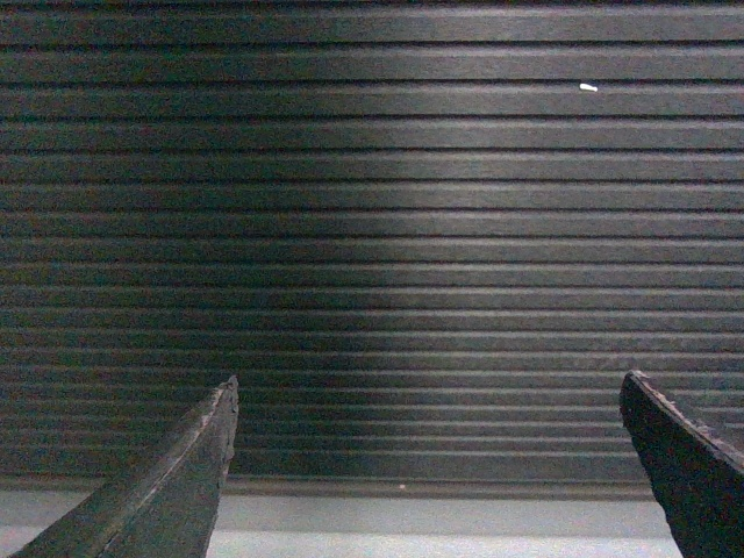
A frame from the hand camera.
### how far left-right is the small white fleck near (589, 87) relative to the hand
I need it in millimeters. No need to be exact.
right: 123

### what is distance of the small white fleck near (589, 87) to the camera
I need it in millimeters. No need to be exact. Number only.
304

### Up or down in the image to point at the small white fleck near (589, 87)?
up

